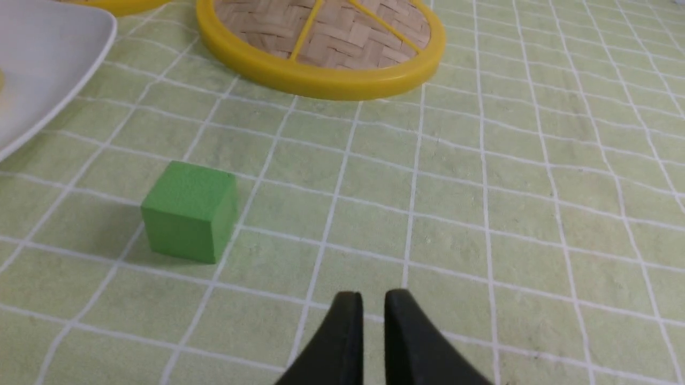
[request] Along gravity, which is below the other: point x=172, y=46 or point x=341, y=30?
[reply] It's point x=172, y=46.
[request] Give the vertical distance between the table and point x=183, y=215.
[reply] Its height is 0.034 m.
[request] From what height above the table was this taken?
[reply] It's 0.214 m up.
